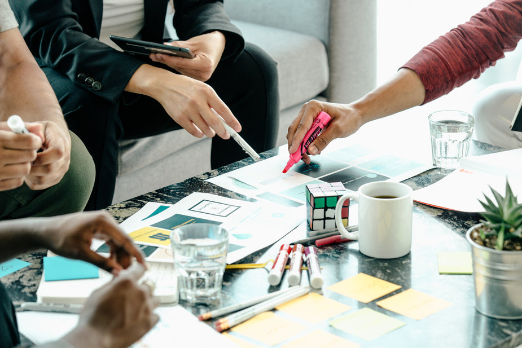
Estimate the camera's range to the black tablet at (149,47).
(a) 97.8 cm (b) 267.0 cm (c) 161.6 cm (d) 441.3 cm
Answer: (c)
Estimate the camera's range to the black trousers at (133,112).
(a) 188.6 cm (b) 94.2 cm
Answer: (a)
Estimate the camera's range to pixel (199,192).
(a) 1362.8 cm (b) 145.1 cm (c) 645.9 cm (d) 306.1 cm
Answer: (b)
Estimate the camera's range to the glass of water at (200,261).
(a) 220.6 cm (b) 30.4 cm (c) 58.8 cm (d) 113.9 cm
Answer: (d)
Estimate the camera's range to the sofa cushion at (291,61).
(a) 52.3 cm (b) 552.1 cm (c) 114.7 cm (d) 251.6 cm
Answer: (d)
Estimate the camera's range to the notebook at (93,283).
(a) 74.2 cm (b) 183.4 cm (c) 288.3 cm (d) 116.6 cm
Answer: (d)
